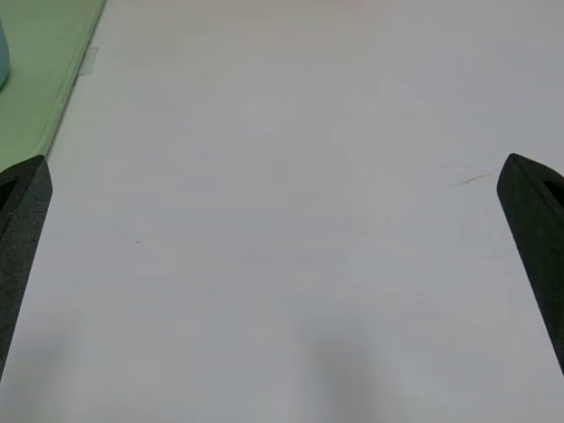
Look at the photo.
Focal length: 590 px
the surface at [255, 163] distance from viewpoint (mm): 279
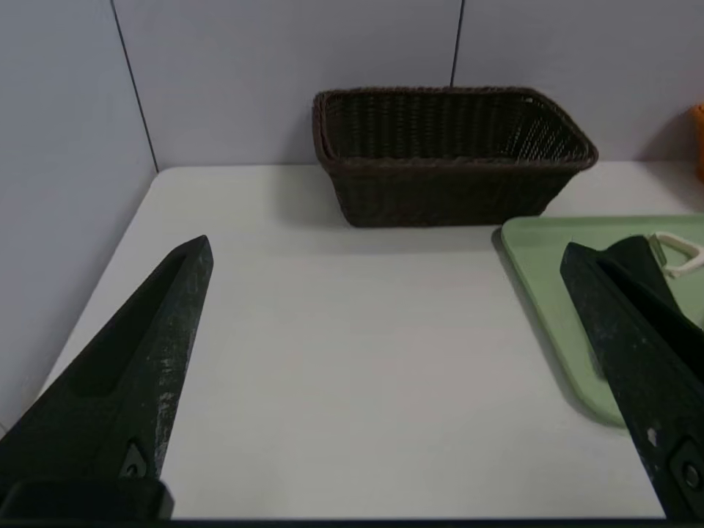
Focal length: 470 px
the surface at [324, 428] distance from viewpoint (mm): 350
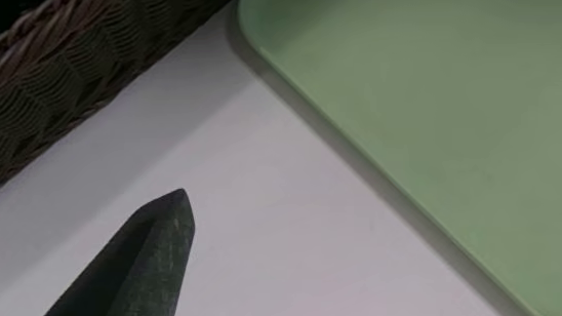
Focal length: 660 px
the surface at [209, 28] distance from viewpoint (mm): 390
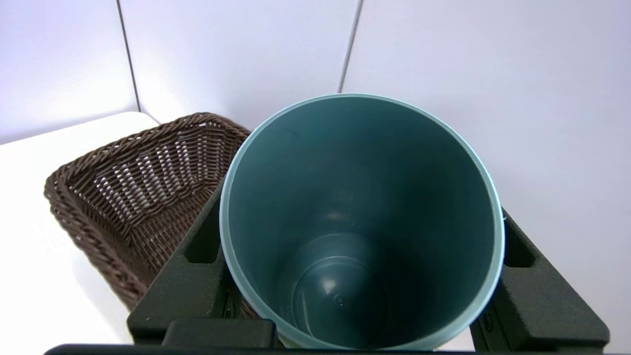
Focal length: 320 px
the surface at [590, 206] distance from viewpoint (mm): 195
